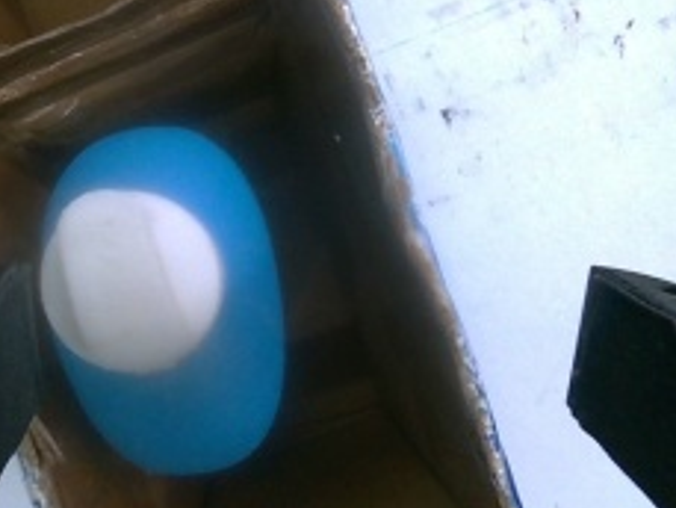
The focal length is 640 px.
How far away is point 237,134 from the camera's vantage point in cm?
29.6

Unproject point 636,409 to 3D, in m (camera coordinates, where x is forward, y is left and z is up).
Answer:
(0.091, -0.038, -0.020)

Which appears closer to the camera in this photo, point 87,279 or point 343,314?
point 87,279

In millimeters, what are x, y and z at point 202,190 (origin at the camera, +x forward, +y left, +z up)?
(122, 27, 12)

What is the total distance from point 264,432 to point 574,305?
217mm

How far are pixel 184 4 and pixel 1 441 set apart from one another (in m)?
0.120

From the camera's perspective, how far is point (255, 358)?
137 mm

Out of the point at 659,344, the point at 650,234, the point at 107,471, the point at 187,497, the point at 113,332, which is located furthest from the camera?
the point at 650,234

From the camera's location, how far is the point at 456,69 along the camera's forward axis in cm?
31.7

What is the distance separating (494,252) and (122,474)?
20.7 cm

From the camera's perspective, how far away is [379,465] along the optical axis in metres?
0.238

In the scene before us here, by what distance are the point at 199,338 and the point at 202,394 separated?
2.3 centimetres

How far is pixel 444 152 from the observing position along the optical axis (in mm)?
316

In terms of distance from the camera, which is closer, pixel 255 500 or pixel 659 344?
pixel 659 344

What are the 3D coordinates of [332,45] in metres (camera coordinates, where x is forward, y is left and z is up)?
(0.147, 0.002, 0.047)

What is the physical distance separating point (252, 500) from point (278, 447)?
0.167ft

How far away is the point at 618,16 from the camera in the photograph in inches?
12.93

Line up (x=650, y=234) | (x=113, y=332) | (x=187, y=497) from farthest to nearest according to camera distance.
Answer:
(x=650, y=234)
(x=187, y=497)
(x=113, y=332)

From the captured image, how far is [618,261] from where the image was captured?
1.081 feet

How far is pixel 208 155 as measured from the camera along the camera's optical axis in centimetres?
13.5

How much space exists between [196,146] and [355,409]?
199 mm

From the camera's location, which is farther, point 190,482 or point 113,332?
point 190,482

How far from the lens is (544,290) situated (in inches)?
12.76
